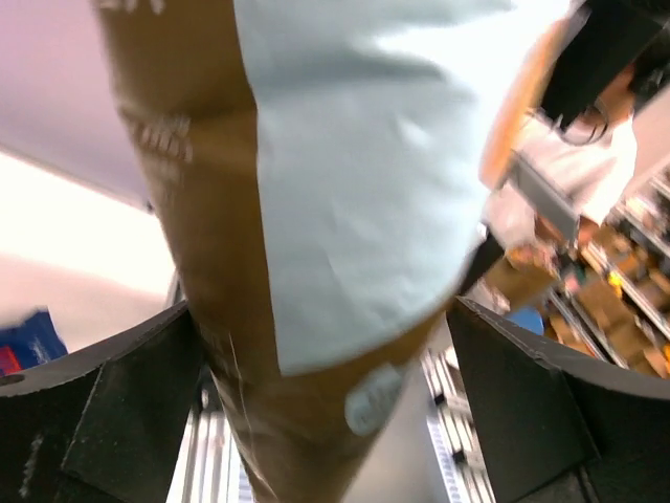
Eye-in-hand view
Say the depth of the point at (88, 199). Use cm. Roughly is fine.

about 62 cm

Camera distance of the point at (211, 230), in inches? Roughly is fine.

about 3 in

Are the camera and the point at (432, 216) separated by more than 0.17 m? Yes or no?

no

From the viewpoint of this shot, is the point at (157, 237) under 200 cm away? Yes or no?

yes

